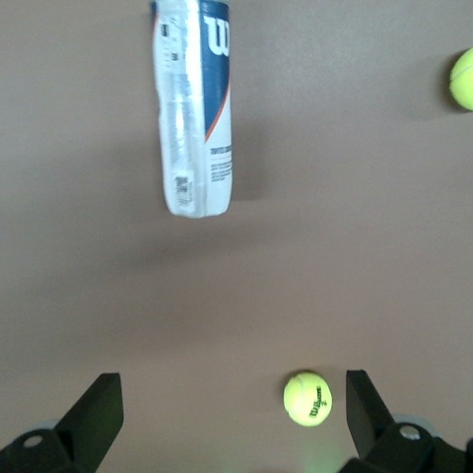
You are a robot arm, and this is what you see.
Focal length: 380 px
What lateral offset do the fingertips have to make up to be aligned with the can at [193, 108]? In millimeters, please. Return JSON. Positive means right.
Answer: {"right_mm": -46}
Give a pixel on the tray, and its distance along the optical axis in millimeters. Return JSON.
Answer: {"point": null, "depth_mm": null}
